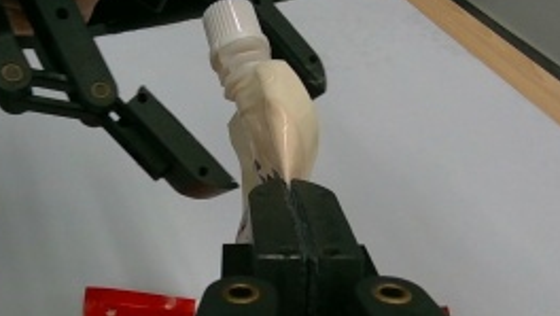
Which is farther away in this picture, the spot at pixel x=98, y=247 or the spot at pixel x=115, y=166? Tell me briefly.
The farther one is the spot at pixel x=115, y=166.

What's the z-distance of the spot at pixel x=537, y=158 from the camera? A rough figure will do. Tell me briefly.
Depth: 41 centimeters.

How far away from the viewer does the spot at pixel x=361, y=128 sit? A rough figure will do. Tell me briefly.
I'd estimate 42 centimeters.

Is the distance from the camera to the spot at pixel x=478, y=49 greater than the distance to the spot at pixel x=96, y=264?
yes

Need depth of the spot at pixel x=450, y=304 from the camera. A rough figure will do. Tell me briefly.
Looks like 31 centimeters.

